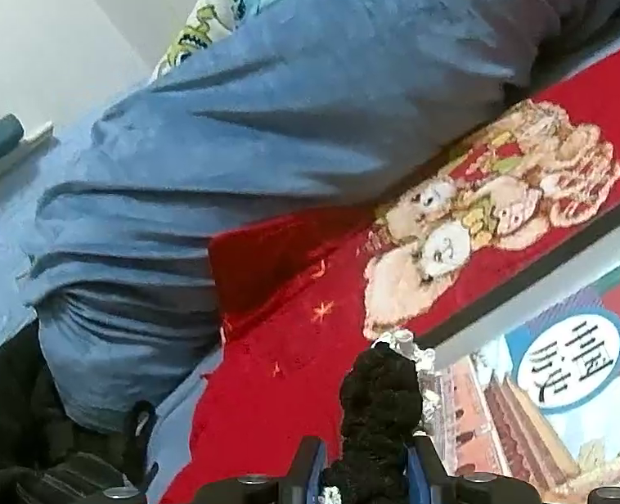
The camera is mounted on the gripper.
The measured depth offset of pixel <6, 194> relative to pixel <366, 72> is 0.42 m.
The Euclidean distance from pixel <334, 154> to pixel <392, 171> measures 0.08 m.
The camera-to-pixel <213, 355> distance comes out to 0.80 m.
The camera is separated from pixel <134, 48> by 1.49 m.
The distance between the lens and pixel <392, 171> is 0.73 m.
